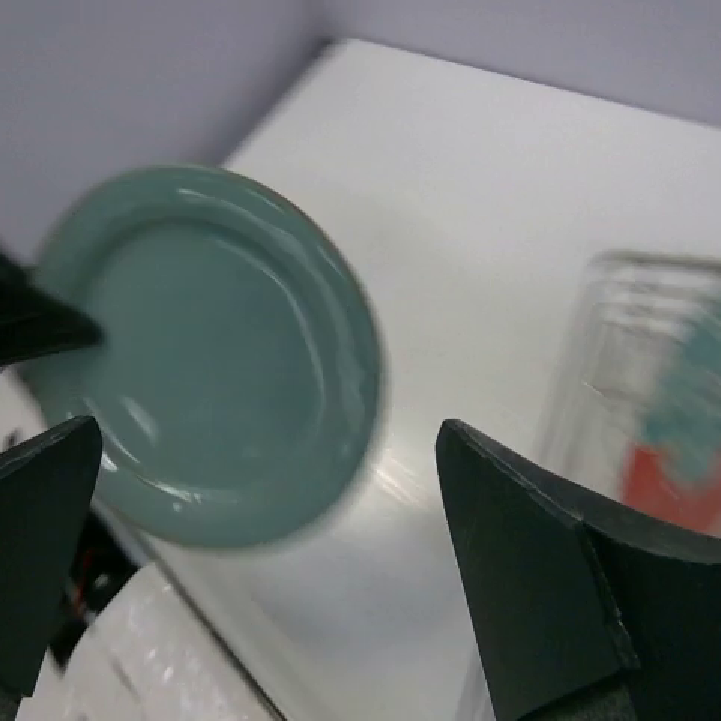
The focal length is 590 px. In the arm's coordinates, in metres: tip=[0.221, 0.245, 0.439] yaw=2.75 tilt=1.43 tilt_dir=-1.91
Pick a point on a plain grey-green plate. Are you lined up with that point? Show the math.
Plain grey-green plate: at (230, 386)
Where the gripper would land if lowered straight down: (477, 628)
Offset right in the picture ≈ -0.079 m
Offset up in the picture ≈ 0.091 m
Picture right, in the arm's axes = (cos(yaw), sin(yaw)) = (cos(2.75), sin(2.75)) = (-0.924, 0.382)
Picture up, in the arm's axes = (-sin(yaw), cos(yaw)) = (-0.382, -0.924)
Move = offset right × picture right + offset up × picture up = -0.079 × (-0.924, 0.382) + 0.091 × (-0.382, -0.924) = (0.038, -0.114) m
New position = tip + move = (0.221, 0.245) + (0.038, -0.114) = (0.259, 0.131) m
Length of the move = √(0.038² + (-0.114)²) = 0.120 m
Lined up (within 0.02 m)? 0.120 ≥ 0.02, so no
